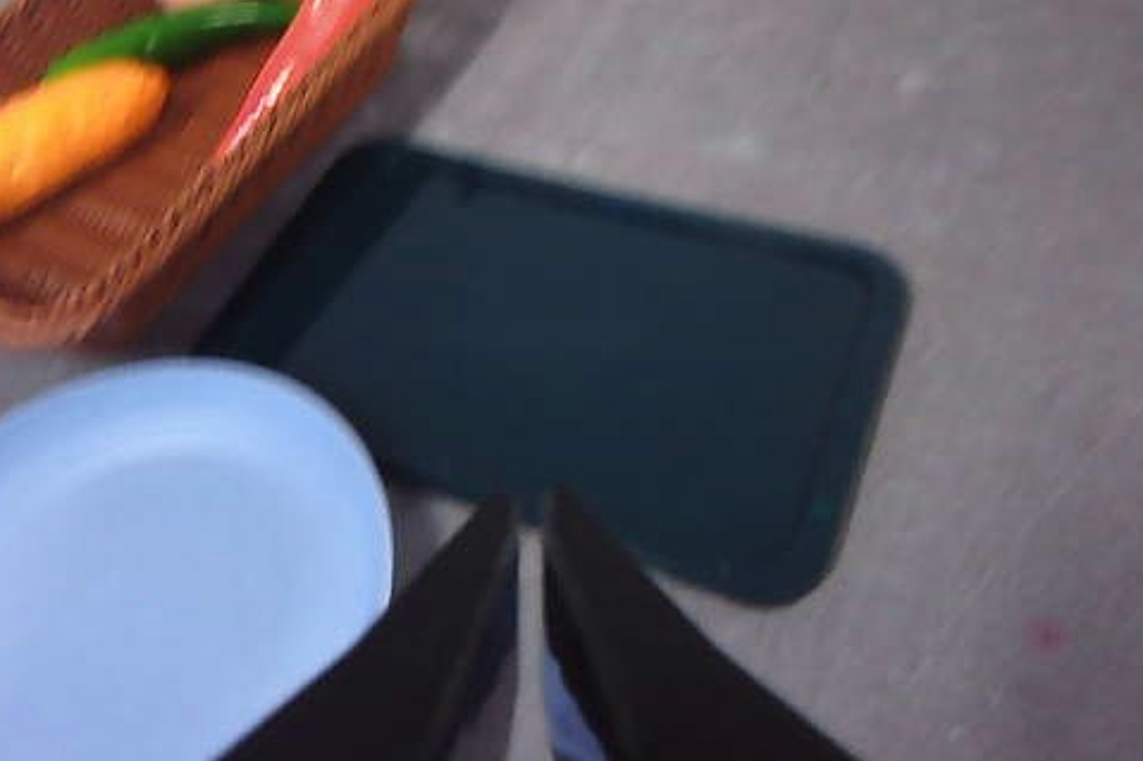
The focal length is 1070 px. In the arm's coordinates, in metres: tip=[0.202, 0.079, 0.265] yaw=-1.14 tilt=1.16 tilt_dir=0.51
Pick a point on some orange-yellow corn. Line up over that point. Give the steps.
Orange-yellow corn: at (22, 149)
Where the gripper would land: below the image
Error right in the image ≈ -0.266 m
Error up in the image ≈ 0.322 m
Image right, in the arm's axes = (cos(yaw), sin(yaw)) = (cos(-1.14), sin(-1.14)) = (0.418, -0.909)
Image up, in the arm's axes = (-sin(yaw), cos(yaw)) = (0.909, 0.418)
Move = error right * image right + error up * image up = -0.266 * (0.418, -0.909) + 0.322 * (0.909, 0.418) = (0.182, 0.376) m
Goal = tip + move = (0.202, 0.079) + (0.182, 0.376) = (0.384, 0.455) m
Length of the move = sqrt(0.182^2 + 0.376^2) = 0.418 m
Lined up already (within 0.02 m)? 0.418 >= 0.02, so no
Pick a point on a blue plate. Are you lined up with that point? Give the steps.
Blue plate: at (103, 590)
Where the gripper would land: below the image
Error right in the image ≈ -0.194 m
Error up in the image ≈ 0.126 m
Image right, in the arm's axes = (cos(yaw), sin(yaw)) = (cos(-1.14), sin(-1.14)) = (0.418, -0.909)
Image up, in the arm's axes = (-sin(yaw), cos(yaw)) = (0.909, 0.418)
Move = error right * image right + error up * image up = -0.194 * (0.418, -0.909) + 0.126 * (0.909, 0.418) = (0.033, 0.229) m
Goal = tip + move = (0.202, 0.079) + (0.033, 0.229) = (0.235, 0.308) m
Length of the move = sqrt(0.033^2 + 0.229^2) = 0.231 m
Lined up (within 0.02 m)? 0.231 >= 0.02, so no
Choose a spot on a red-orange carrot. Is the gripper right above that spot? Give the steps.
Red-orange carrot: at (299, 53)
Where the gripper would land: below the image
Error right in the image ≈ -0.135 m
Error up in the image ≈ 0.357 m
Image right, in the arm's axes = (cos(yaw), sin(yaw)) = (cos(-1.14), sin(-1.14)) = (0.418, -0.909)
Image up, in the arm's axes = (-sin(yaw), cos(yaw)) = (0.909, 0.418)
Move = error right * image right + error up * image up = -0.135 * (0.418, -0.909) + 0.357 * (0.909, 0.418) = (0.268, 0.272) m
Goal = tip + move = (0.202, 0.079) + (0.268, 0.272) = (0.470, 0.351) m
Length of the move = sqrt(0.268^2 + 0.272^2) = 0.382 m
Lined up (within 0.02 m)? 0.382 >= 0.02, so no
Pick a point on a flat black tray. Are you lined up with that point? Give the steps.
Flat black tray: at (581, 361)
Where the gripper would land: below the image
Error right in the image ≈ -0.017 m
Error up in the image ≈ 0.207 m
Image right, in the arm's axes = (cos(yaw), sin(yaw)) = (cos(-1.14), sin(-1.14)) = (0.418, -0.909)
Image up, in the arm's axes = (-sin(yaw), cos(yaw)) = (0.909, 0.418)
Move = error right * image right + error up * image up = -0.017 * (0.418, -0.909) + 0.207 * (0.909, 0.418) = (0.181, 0.102) m
Goal = tip + move = (0.202, 0.079) + (0.181, 0.102) = (0.383, 0.181) m
Length of the move = sqrt(0.181^2 + 0.102^2) = 0.208 m
Lined up (within 0.02 m)? 0.208 >= 0.02, so no
